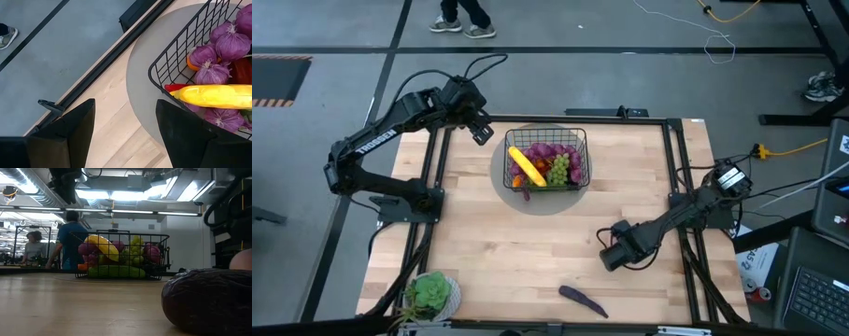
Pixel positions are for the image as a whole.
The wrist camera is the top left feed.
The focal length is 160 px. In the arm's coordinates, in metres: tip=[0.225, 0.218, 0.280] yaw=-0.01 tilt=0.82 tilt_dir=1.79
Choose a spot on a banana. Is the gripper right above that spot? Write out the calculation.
Banana: at (221, 96)
Where the gripper would land: (145, 140)
Gap right in the picture ≈ 0.117 m
Gap up in the picture ≈ 0.047 m
Picture right, in the arm's axes = (cos(yaw), sin(yaw)) = (cos(-0.01), sin(-0.01)) = (1.000, -0.010)
Picture up, in the arm's axes = (-sin(yaw), cos(yaw)) = (0.010, 1.000)
Move = gap right * picture right + gap up * picture up = 0.117 * (1.000, -0.010) + 0.047 * (0.010, 1.000) = (0.117, 0.046) m
Goal = tip + move = (0.225, 0.218) + (0.117, 0.046) = (0.342, 0.264) m
Length of the move = sqrt(0.117^2 + 0.046^2) = 0.126 m
Lined up (within 0.02 m)? 0.126 >= 0.02, so no
